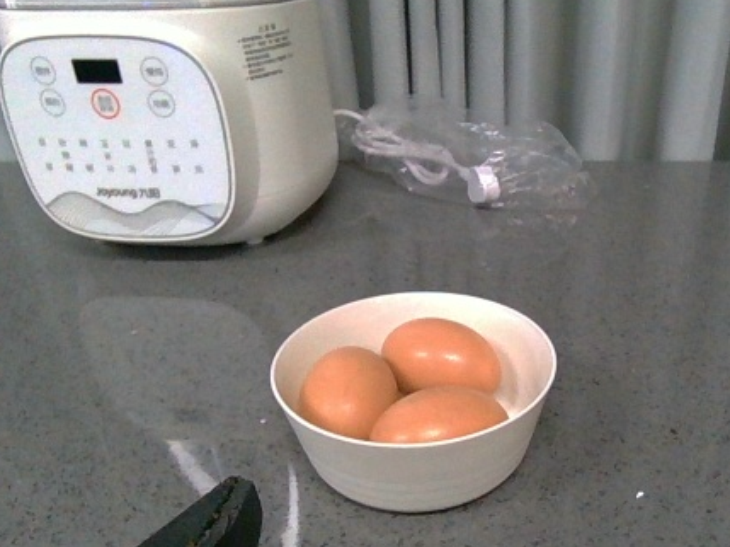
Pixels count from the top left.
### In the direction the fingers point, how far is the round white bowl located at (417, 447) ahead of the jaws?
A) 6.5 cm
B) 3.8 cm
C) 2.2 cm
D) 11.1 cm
D

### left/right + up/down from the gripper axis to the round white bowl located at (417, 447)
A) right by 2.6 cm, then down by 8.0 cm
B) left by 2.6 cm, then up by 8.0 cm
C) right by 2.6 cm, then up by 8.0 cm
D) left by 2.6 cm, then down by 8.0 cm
D

